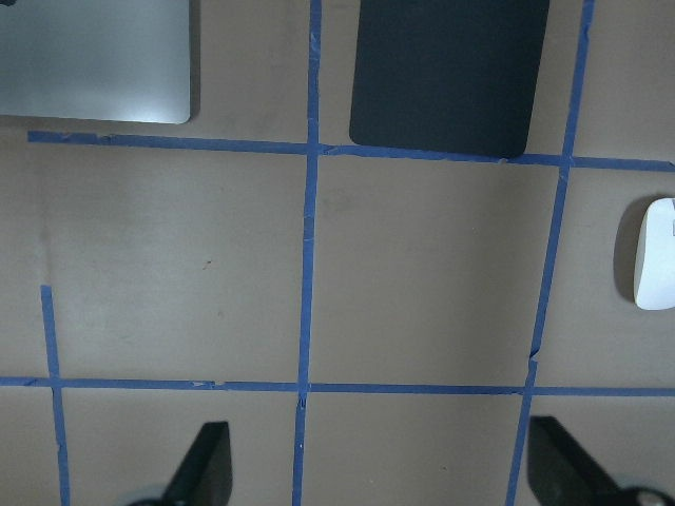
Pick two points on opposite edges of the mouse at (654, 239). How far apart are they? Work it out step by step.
Real size ~ 11.1 cm
Edge pixels: (654, 200), (654, 310)
Size in the image = 310 - 200 = 110 px
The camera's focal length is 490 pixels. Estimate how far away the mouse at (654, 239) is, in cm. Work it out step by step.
Distance = focal length * real size / size in the image = 490 * 11.1 / 110 = 49.4 cm
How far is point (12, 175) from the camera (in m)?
0.438
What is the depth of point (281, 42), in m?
0.425
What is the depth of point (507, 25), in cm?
43.0
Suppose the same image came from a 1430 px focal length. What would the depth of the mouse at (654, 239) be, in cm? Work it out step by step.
Distance = focal length * real size / size in the image = 1430 * 11.1 / 110 = 144.3 cm
